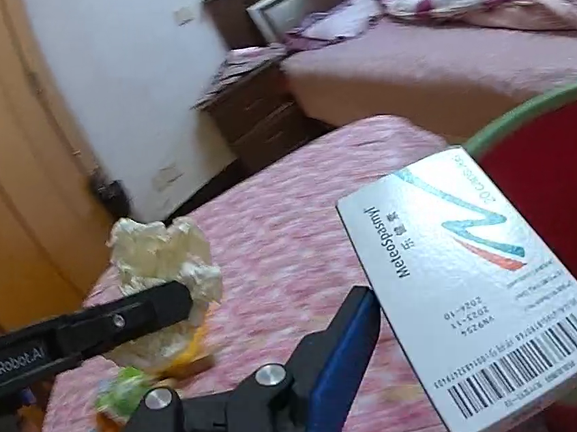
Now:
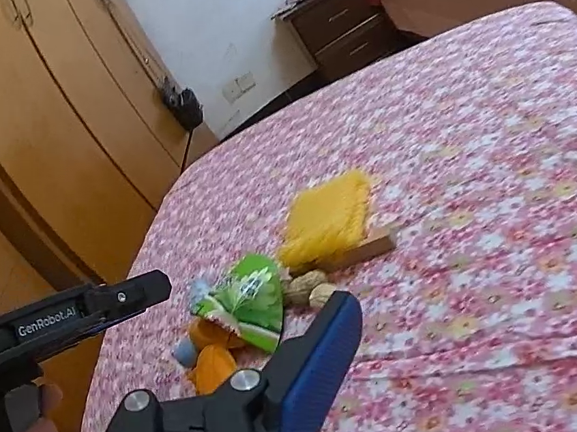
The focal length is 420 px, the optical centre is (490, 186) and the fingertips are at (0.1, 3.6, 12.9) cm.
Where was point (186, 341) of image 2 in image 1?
[95, 427]
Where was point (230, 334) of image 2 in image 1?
[114, 425]
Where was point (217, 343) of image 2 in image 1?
[109, 430]
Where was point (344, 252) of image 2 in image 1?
[183, 366]
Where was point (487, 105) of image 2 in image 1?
[297, 236]
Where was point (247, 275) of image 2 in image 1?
[126, 380]
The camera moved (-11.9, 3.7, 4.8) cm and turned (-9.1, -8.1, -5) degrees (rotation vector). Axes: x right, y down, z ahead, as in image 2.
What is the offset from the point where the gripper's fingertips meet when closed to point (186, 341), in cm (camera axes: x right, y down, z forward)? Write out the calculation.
Match in image 1: (95, 427)
Lens distortion: too large to triangulate
Depth by eye ≈ 21.6 cm
Right of the camera ≈ -20.7 cm
Down from the camera ≈ 10.6 cm
Offset = (right, down, depth) - fingertips = (-20.7, 10.6, 21.6) - (0.1, 3.6, 12.9) = (-20.8, 7.0, 8.7) cm
Between the fingers? no
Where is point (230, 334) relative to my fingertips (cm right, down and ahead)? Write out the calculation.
Match in image 1: (114, 425)
Lens distortion: too large to triangulate
Depth by eye ≈ 20.5 cm
Right of the camera ≈ -15.6 cm
Down from the camera ≈ 8.9 cm
Offset = (right, down, depth) - fingertips = (-15.6, 8.9, 20.5) - (0.1, 3.6, 12.9) = (-15.7, 5.3, 7.6) cm
Between the fingers? no
